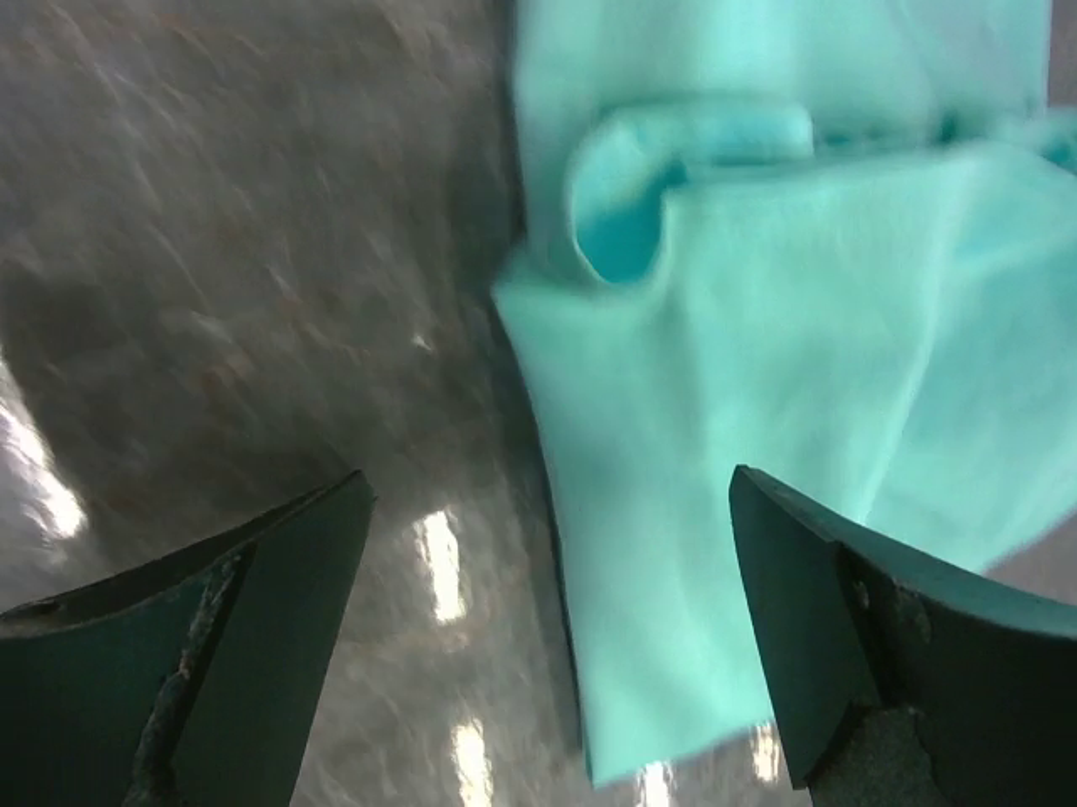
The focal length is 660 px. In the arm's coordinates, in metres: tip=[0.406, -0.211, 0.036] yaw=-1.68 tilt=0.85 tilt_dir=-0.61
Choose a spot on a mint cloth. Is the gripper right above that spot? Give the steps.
Mint cloth: at (795, 268)
Spot straight below the gripper: (495, 465)
Error right in the image ≈ 0.069 m
Error up in the image ≈ 0.050 m
Image right, in the arm's axes = (cos(yaw), sin(yaw)) = (cos(-1.68), sin(-1.68)) = (-0.109, -0.994)
Image up, in the arm's axes = (-sin(yaw), cos(yaw)) = (0.994, -0.109)
Move = error right · image right + error up · image up = 0.069 · (-0.109, -0.994) + 0.050 · (0.994, -0.109) = (0.042, -0.074) m
Goal = tip + move = (0.406, -0.211) + (0.042, -0.074) = (0.448, -0.285) m
Length of the move = √(0.042² + (-0.074)²) = 0.085 m
Lined up (within 0.02 m)? 0.085 ≥ 0.02, so no
